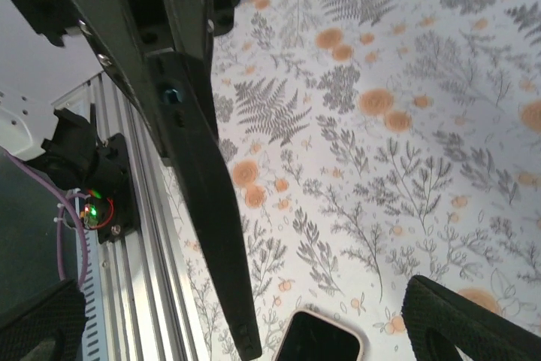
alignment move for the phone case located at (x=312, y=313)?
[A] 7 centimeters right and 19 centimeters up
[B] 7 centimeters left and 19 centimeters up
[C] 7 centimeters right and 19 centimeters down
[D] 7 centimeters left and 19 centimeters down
C

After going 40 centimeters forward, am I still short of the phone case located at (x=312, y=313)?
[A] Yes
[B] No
B

